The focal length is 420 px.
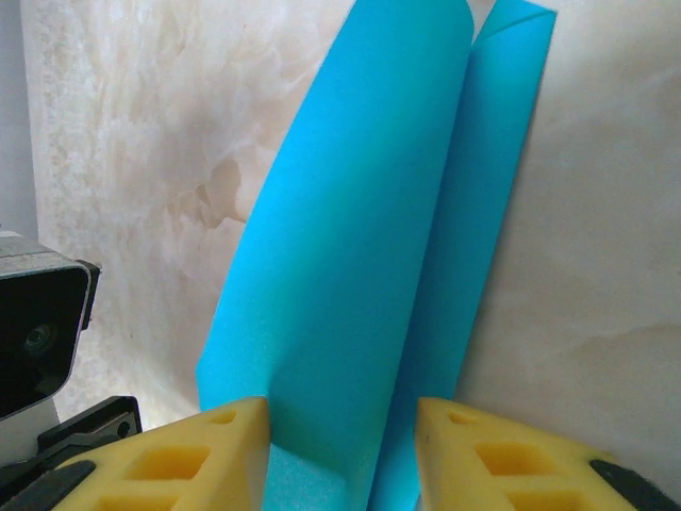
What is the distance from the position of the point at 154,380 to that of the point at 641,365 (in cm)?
24.9

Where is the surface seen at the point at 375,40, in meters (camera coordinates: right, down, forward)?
(0.007, -0.043, 0.082)

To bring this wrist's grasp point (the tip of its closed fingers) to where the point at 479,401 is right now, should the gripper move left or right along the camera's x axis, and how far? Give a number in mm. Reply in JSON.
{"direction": "right", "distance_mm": 30}

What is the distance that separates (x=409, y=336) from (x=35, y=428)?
127mm

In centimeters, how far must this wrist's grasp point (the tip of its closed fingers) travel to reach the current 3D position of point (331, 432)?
0.4

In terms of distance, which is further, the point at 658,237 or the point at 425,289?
the point at 425,289

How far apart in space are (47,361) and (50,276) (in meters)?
0.027

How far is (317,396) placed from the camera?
93 mm

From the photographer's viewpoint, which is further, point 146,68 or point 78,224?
point 78,224

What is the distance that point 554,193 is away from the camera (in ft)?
0.258

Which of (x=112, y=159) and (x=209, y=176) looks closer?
(x=209, y=176)

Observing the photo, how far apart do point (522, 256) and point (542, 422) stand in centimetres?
3.3

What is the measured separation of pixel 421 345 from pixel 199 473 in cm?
5.3

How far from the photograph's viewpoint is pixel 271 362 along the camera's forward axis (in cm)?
9.6

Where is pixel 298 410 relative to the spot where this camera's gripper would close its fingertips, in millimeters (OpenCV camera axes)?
(-10, -1, 1)

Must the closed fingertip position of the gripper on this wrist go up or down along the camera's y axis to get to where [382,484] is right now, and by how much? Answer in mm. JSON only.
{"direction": "down", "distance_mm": 19}

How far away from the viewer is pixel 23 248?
0.374 ft

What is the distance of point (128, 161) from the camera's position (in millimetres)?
260

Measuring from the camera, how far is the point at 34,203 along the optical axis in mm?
605

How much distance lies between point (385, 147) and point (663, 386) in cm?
6.4

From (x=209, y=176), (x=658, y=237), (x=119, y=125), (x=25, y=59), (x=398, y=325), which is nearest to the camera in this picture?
(x=658, y=237)

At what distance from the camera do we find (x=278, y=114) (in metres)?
0.140

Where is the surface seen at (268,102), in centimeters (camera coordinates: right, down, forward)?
(-2.5, -5.4, 14.4)

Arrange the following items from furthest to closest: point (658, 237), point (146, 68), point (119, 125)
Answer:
point (119, 125), point (146, 68), point (658, 237)

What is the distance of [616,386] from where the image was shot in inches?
2.88

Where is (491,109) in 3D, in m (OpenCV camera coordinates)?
(0.030, -0.030, 0.084)

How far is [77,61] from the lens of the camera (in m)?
0.339
